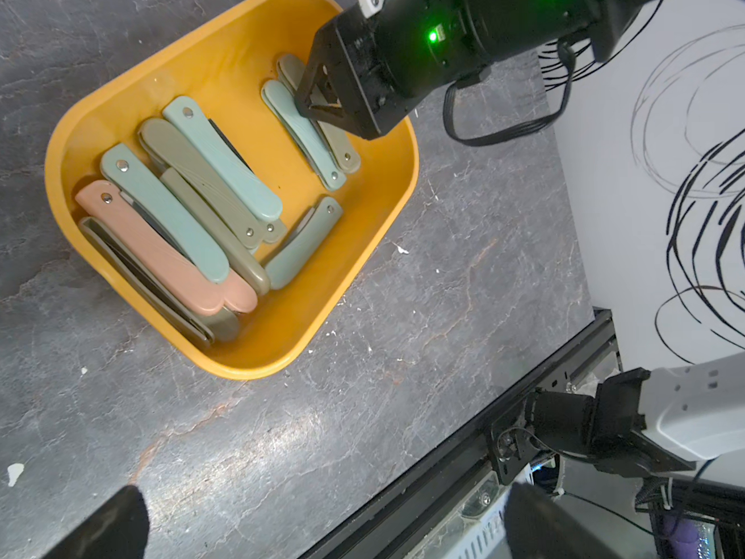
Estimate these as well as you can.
Q1. aligned with the mustard-yellow storage box at <379, 218> within 2 centimetres?
A1. no

Q2. What's the vertical misalignment between the gripper heading and the olive-green fruit knife at <347, 150>, seen in the wrist cam? A rough figure will do. Use a full sentence.
A2. To line the gripper up with the olive-green fruit knife at <347, 150> in its own frame, it must move 4 centimetres up.

Q3. Along the approach direction, how far must the gripper still advance to reach the olive-green fruit knife at <347, 150>? A rough figure will do. Use a full sentence.
A3. The approach-axis offset between the TCP and the olive-green fruit knife at <347, 150> is 28 centimetres.

